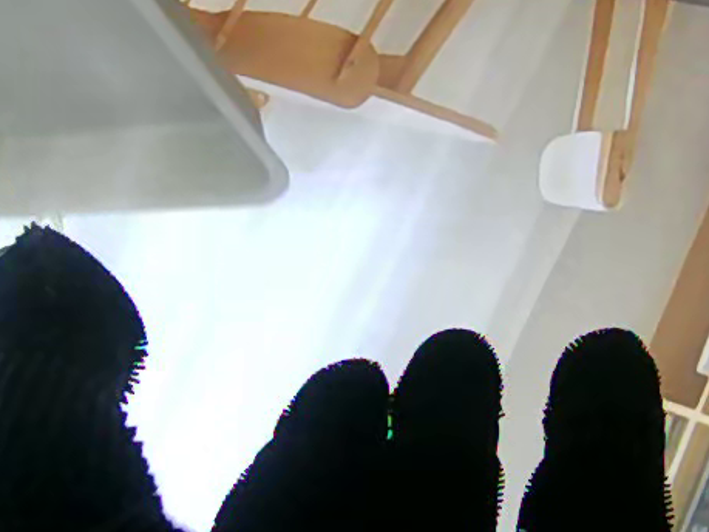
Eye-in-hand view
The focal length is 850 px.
(1) camera distance: the point at (629, 225) less than the point at (399, 56)? Write 1 for yes and 0 for no.
Solution: 1
(2) Estimate, in the real 3D scene, the distance from the point at (459, 119) to the point at (470, 121).
Solution: 0.7 cm
(3) Of the two, the point at (470, 121) and the point at (672, 460), which is closest to the camera?
Solution: The point at (672, 460)
(4) What's the distance between the point at (399, 56) and the point at (672, 460)?
Solution: 29.8 cm
(5) depth of the point at (221, 276)
Solution: 54.4 cm
(6) Estimate depth: the point at (441, 257).
Solution: 49.0 cm
(7) Let me know the depth of the point at (459, 119).
Solution: 51.3 cm
(8) Based on this photo, what's the distance between the point at (629, 225) and the point at (441, 257)?
Solution: 10.7 cm
